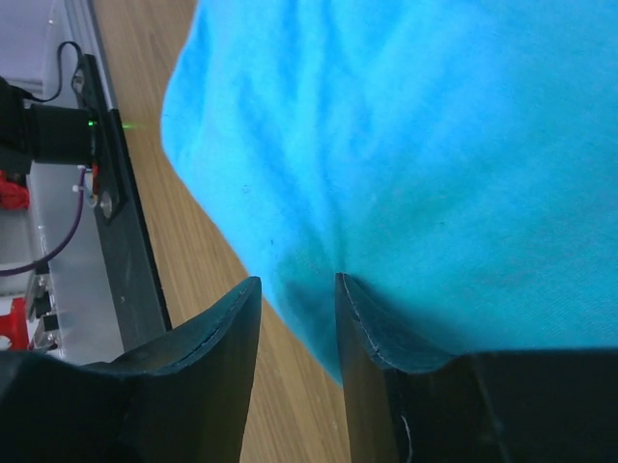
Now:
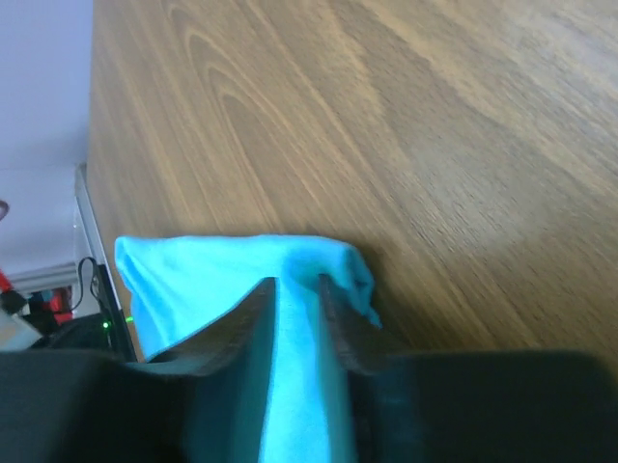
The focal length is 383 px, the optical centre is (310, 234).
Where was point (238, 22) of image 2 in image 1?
out of view
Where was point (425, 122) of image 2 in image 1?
out of view
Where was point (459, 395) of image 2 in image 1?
on the gripper
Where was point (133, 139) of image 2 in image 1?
out of view
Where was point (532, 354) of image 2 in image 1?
on the gripper
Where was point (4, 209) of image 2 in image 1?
out of view
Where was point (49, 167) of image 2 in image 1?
out of view
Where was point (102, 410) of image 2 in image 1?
on the gripper
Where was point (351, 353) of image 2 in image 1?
on the gripper
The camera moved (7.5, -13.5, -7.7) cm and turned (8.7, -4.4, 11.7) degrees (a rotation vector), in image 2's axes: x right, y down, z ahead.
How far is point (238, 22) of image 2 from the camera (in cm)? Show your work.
Same point in image 1: out of view, so can't triangulate
Estimated depth ≈ 18.3 cm
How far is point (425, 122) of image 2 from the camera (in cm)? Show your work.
Same point in image 1: out of view, so can't triangulate
Estimated depth ≈ 11.5 cm
